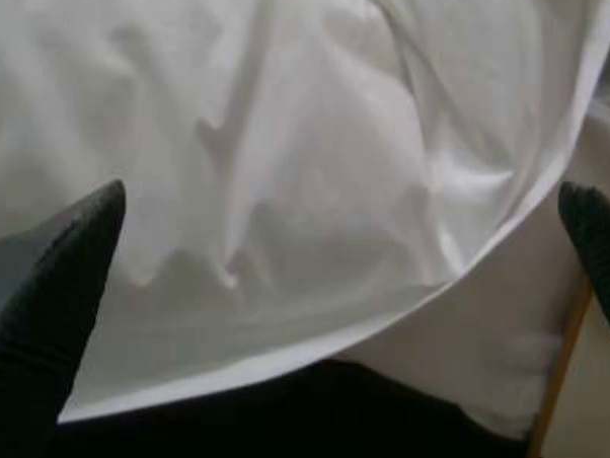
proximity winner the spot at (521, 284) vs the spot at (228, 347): The spot at (228, 347).
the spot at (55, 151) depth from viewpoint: 22.2 cm.
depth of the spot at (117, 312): 24.7 cm.
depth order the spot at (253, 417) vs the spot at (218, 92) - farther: The spot at (253, 417).
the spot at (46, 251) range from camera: 8.9 cm.
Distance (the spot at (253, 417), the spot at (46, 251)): 32.4 cm.
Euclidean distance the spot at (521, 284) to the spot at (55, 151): 38.0 cm.
